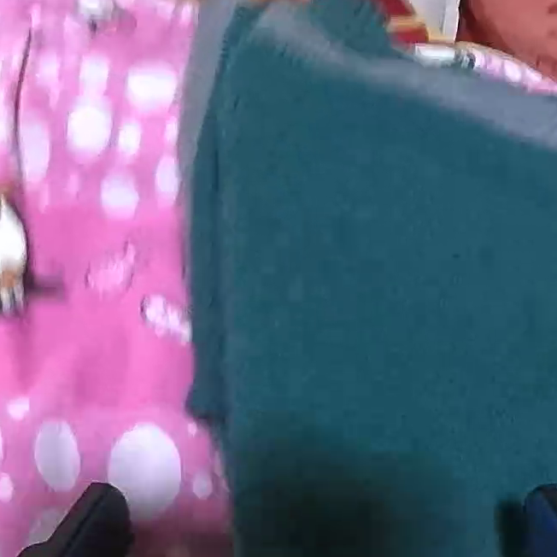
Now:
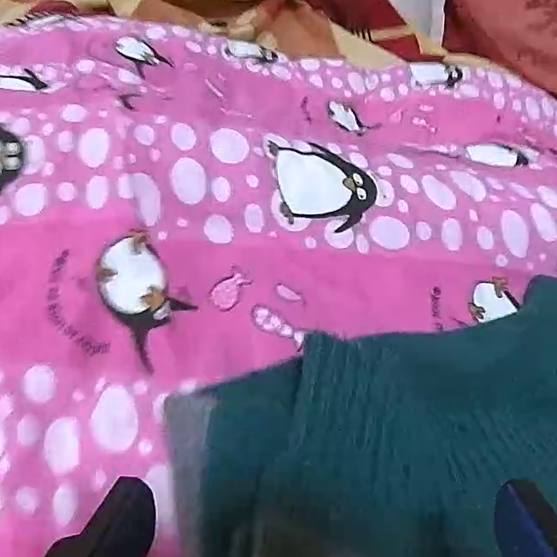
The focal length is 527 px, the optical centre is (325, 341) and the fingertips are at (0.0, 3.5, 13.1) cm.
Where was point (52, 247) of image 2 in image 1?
out of view
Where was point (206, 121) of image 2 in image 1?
[129, 58]
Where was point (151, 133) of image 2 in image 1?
[55, 70]
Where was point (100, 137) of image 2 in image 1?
out of view
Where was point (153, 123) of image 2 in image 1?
[60, 58]
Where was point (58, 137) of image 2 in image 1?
out of view
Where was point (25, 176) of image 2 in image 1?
out of view
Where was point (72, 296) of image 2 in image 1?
out of view
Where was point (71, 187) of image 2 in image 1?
out of view
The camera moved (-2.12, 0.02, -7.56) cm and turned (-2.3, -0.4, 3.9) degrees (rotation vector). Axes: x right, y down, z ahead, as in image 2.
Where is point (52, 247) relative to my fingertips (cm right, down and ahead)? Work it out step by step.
Same point in image 1: out of view, so can't triangulate
Estimated depth ≈ 20.5 cm
Right of the camera ≈ -11.9 cm
Down from the camera ≈ -4.1 cm
From the fingertips = (right, down, depth) - fingertips = (-11.9, -4.1, 20.5) - (0.0, 3.5, 13.1) = (-11.9, -7.6, 7.4) cm
Is that point where the fingertips would close? no
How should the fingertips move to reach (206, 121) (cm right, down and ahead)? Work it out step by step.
Same point in image 1: (129, 58)
Lens distortion: too large to triangulate
Estimated depth ≈ 24.2 cm
Right of the camera ≈ -6.0 cm
Down from the camera ≈ -11.0 cm
From the fingertips = (right, down, depth) - fingertips = (-6.0, -11.0, 24.2) - (0.0, 3.5, 13.1) = (-6.0, -14.5, 11.1) cm
Is that point where the fingertips would close? no
